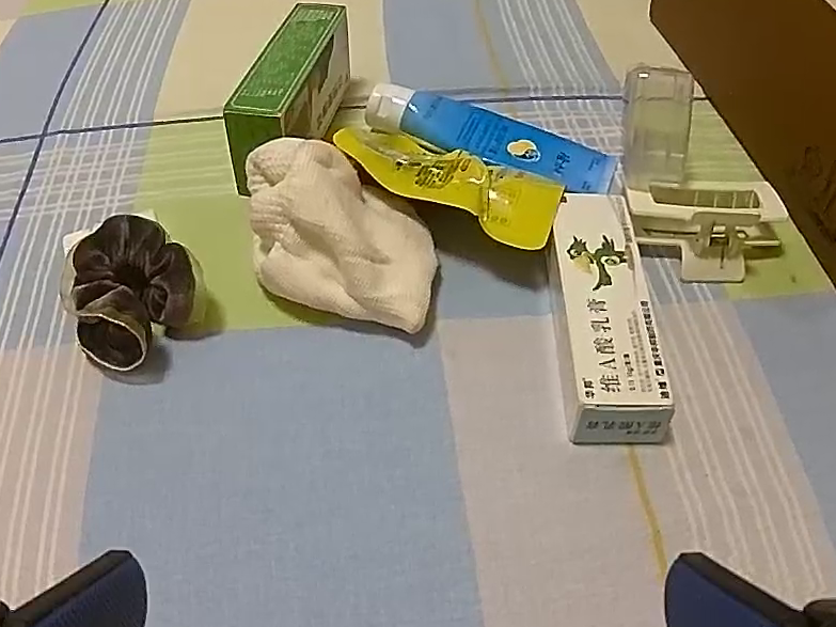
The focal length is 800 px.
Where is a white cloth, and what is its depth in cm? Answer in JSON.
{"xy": [338, 248], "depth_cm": 31.9}
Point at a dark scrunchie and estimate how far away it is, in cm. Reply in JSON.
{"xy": [127, 291], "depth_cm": 30.9}
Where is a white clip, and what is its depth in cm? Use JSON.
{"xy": [712, 218], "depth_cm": 34.9}
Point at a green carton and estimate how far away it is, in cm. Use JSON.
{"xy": [287, 95], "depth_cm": 36.3}
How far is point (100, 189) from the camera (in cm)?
40.0
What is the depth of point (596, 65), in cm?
47.9
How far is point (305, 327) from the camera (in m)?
0.341
